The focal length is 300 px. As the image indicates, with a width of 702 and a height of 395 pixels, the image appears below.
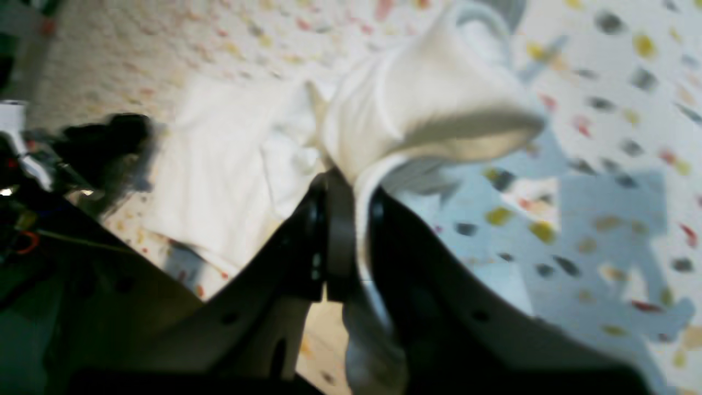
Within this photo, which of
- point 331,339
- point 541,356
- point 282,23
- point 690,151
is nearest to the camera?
point 541,356

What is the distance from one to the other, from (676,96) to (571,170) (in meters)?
0.07

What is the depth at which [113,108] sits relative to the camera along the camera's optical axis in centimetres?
39.3

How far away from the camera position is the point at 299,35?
11.53 inches

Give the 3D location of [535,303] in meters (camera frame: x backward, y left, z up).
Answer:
(-0.179, -0.109, -0.063)

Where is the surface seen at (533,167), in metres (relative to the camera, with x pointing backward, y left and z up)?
(-0.191, -0.116, 0.020)

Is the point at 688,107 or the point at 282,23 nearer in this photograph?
the point at 688,107

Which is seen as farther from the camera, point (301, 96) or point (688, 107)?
point (301, 96)

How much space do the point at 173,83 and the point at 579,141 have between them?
402 mm

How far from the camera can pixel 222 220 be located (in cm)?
28.7

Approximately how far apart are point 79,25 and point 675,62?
0.68 metres

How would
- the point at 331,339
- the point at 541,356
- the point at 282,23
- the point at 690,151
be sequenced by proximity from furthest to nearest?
1. the point at 282,23
2. the point at 331,339
3. the point at 690,151
4. the point at 541,356

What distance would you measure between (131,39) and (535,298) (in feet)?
1.75

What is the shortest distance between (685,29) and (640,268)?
5.43 inches

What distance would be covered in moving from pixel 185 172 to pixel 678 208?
384 millimetres

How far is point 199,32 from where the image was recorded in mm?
352

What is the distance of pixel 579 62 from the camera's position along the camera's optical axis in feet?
0.61

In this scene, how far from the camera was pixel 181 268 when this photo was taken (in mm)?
307

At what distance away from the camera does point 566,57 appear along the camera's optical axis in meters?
0.19

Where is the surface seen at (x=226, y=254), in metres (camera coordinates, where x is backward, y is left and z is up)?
(-0.279, 0.116, -0.052)

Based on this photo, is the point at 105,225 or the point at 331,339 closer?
the point at 331,339

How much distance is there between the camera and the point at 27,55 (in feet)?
1.60

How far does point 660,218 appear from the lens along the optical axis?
160 millimetres
